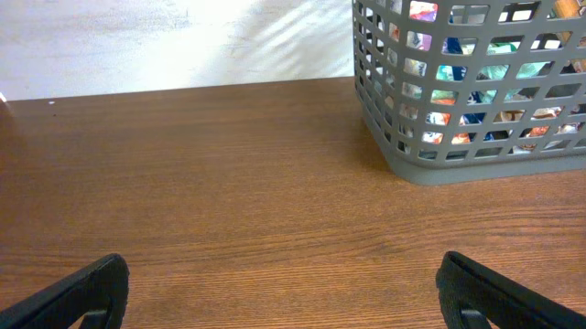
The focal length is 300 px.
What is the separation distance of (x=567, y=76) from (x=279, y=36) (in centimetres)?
43.3

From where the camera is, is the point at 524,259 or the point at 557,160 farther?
the point at 557,160

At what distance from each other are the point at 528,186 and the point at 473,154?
0.089m

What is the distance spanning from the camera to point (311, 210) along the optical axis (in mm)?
326

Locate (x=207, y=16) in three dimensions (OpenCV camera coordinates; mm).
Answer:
(-155, -267, 530)

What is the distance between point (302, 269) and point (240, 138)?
0.783 feet

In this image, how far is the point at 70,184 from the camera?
14.97 inches

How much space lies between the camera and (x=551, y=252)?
270 millimetres

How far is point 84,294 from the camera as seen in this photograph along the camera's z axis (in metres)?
0.067

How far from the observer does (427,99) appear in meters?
0.266

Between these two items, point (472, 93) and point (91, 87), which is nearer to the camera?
point (472, 93)

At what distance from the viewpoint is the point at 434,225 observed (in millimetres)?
302

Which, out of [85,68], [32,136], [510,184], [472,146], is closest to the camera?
[472,146]

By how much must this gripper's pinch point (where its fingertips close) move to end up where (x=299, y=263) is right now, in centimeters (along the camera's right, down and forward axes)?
(0.7, 5.8, 18.0)

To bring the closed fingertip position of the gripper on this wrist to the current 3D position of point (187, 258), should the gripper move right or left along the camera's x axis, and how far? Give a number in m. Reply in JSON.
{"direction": "left", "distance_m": 0.101}

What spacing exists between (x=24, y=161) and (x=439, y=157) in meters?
0.555

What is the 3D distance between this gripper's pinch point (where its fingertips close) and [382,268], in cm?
19.9

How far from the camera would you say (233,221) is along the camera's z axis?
318 millimetres

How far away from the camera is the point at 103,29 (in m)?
0.533

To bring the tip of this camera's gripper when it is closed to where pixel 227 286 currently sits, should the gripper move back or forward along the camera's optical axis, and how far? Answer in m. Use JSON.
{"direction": "forward", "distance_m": 0.165}

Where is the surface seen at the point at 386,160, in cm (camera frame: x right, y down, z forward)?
(12.1, -0.6, 38.7)

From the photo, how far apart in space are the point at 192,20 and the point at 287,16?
0.172 meters

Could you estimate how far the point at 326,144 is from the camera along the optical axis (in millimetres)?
422

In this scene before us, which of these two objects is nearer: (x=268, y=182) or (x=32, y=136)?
(x=268, y=182)

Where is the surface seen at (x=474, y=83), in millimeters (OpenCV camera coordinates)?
(153, -69, 248)

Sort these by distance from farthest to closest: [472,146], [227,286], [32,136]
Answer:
[32,136] > [472,146] > [227,286]

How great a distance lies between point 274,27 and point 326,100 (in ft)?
0.549
